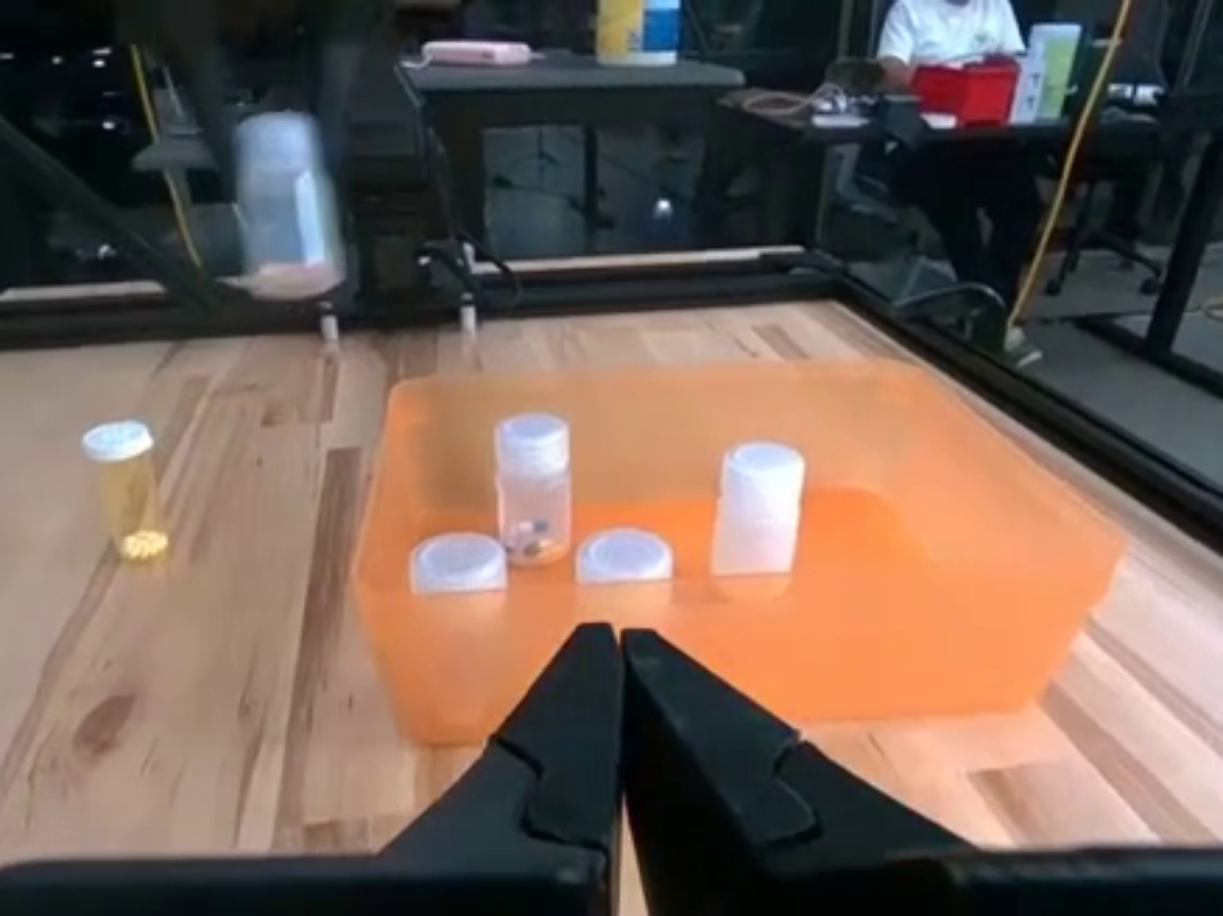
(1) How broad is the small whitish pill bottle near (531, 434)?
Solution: about 3.1 cm
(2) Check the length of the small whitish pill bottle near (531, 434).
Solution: about 6.9 cm
